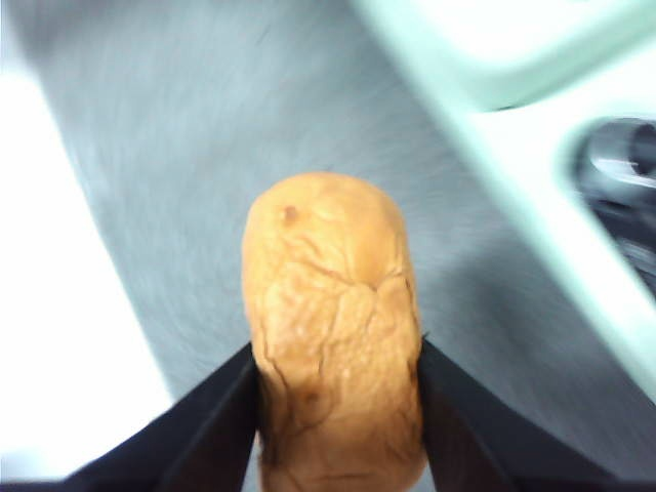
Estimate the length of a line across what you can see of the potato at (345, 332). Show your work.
Actual span ≈ 4.0 cm
Edges: (252, 341), (419, 325)
Span in the image = √((419 - 252)² + (341 - 325)²) = 168 px
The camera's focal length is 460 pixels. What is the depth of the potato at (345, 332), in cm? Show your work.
Depth = focal length · actual span / span in the image = 460 · 4.0 / 168 = 11.0 cm
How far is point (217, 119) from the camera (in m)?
0.301
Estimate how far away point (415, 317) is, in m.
0.114
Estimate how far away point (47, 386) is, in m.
0.270
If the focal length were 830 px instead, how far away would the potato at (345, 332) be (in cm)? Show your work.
Depth = focal length · actual span / span in the image = 830 · 4.0 / 168 = 19.8 cm
